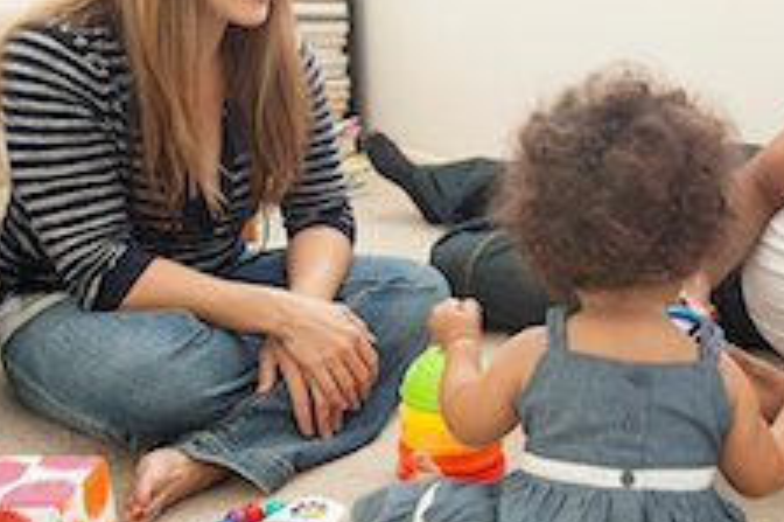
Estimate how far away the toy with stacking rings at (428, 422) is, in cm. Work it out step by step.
Endpoints: (436, 345), (437, 475)
Actual size ≈ 13.3 cm
Size in the image = √((437 − 436)² + (475 − 345)²) = 130 px
Focal length ≈ 1130 px
Depth = focal length × actual size / size in the image = 1130 × 13.3 / 130 = 115.6 cm
